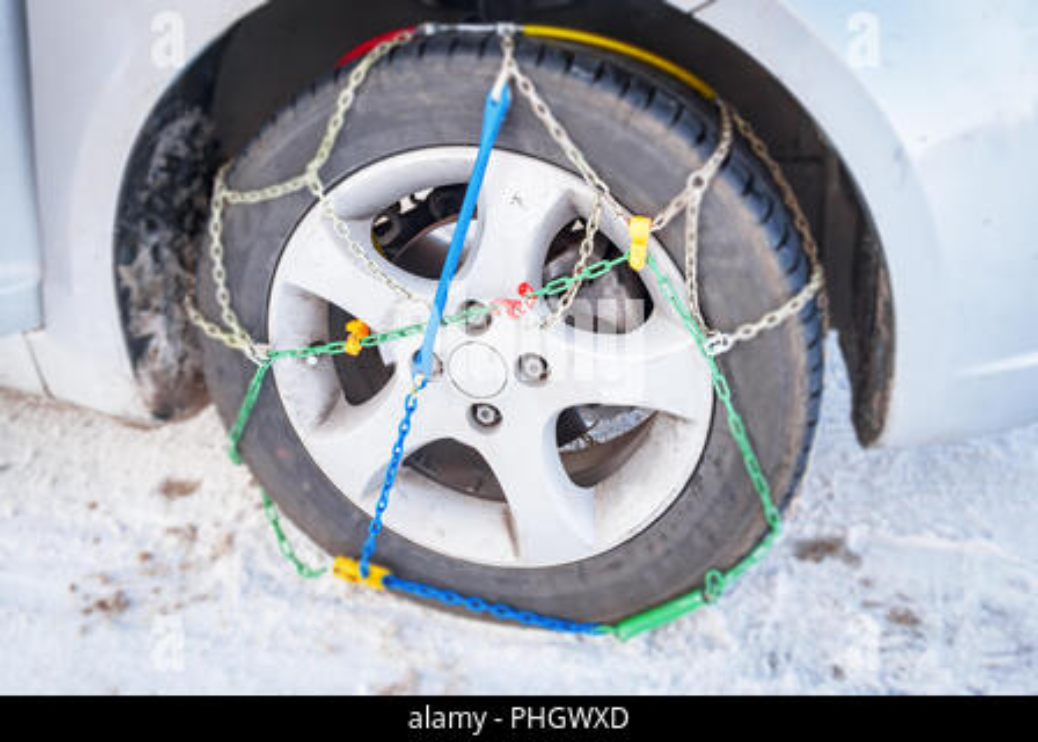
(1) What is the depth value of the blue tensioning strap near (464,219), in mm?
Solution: 1370 millimetres.
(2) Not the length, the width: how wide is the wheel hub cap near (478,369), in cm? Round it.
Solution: 6 centimetres.
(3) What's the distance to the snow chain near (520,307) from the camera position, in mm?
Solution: 1409 millimetres.
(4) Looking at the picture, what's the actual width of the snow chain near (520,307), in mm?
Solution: 609 millimetres.
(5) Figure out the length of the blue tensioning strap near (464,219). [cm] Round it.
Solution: 28 centimetres.
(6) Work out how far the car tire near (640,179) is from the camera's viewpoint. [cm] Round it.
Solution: 136 centimetres.
